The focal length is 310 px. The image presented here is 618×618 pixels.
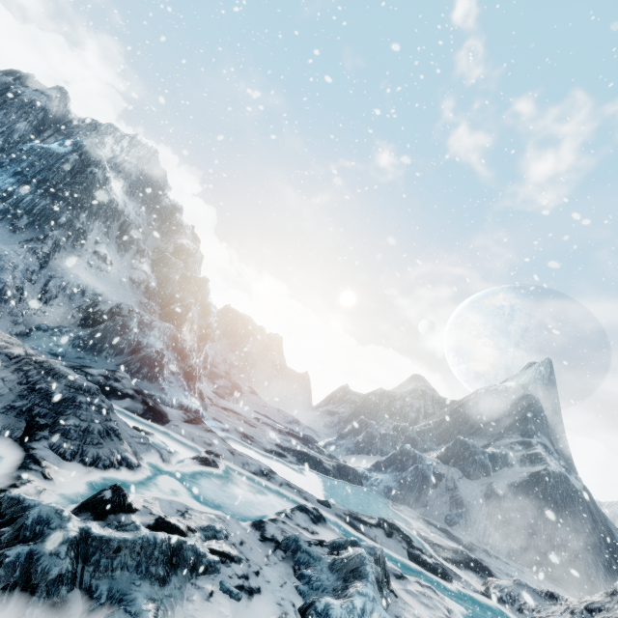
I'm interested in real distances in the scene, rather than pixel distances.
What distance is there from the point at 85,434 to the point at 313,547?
712 centimetres

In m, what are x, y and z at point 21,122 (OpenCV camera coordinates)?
(-32.13, -20.90, 34.56)

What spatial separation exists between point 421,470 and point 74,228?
145ft

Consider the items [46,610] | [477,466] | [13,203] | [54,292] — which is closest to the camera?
[46,610]

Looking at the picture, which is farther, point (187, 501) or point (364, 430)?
point (364, 430)

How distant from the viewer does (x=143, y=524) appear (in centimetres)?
629

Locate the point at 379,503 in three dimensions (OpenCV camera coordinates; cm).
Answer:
(645, 1769, 2809)

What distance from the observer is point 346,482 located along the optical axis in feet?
95.3

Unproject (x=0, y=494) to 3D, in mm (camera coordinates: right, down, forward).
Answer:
(-5347, 3222, 5355)

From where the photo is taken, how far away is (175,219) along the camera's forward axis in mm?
48688

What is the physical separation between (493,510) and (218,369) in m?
59.8

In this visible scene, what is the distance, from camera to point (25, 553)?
4.29m

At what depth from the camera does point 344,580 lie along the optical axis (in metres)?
7.42

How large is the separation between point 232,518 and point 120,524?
16.7 ft

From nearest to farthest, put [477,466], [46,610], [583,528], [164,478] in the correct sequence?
[46,610] → [164,478] → [583,528] → [477,466]

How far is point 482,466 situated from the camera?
38219 millimetres

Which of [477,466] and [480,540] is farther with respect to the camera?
[477,466]

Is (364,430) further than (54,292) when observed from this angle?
Yes

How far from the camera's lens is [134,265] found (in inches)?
1460

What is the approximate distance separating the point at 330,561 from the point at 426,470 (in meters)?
32.8

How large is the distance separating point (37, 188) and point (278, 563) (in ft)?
116

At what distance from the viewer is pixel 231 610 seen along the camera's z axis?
5496 millimetres

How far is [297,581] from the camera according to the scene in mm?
7324
